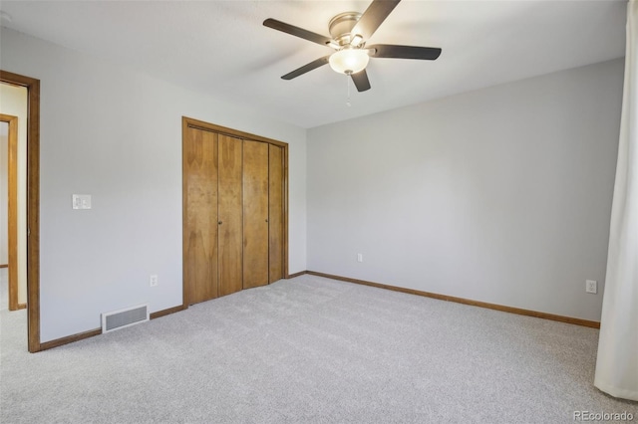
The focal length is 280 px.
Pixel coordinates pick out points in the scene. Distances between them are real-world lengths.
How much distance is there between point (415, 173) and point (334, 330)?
86.0 inches

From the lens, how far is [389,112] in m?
3.81

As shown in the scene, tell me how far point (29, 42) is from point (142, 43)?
788 mm

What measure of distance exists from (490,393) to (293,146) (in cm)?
383

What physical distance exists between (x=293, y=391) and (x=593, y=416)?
166 centimetres

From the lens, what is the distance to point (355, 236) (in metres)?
4.18

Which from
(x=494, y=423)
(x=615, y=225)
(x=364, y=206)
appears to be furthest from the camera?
(x=364, y=206)

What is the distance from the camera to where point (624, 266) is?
1.66 meters

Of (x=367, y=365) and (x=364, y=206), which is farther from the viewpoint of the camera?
(x=364, y=206)

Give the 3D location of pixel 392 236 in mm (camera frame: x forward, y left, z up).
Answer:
(3822, -992, -331)

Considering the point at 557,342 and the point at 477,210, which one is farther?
the point at 477,210

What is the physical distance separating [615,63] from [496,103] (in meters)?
0.90

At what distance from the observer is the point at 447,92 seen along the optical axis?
3.20 metres

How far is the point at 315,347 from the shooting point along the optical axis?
2270mm

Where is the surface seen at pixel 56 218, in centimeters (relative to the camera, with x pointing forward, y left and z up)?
(226, 211, -5)

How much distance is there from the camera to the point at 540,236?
2.84m

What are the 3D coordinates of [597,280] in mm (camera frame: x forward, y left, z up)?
(2580, -2547, -624)

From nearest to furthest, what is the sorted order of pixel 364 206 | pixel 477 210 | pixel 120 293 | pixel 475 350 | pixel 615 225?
1. pixel 615 225
2. pixel 475 350
3. pixel 120 293
4. pixel 477 210
5. pixel 364 206

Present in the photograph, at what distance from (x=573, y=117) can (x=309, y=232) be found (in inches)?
138

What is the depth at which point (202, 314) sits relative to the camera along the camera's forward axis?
2.98 m

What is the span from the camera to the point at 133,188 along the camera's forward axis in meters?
2.72

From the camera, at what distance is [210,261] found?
3.47 m

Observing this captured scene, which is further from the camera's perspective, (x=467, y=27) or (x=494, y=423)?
(x=467, y=27)
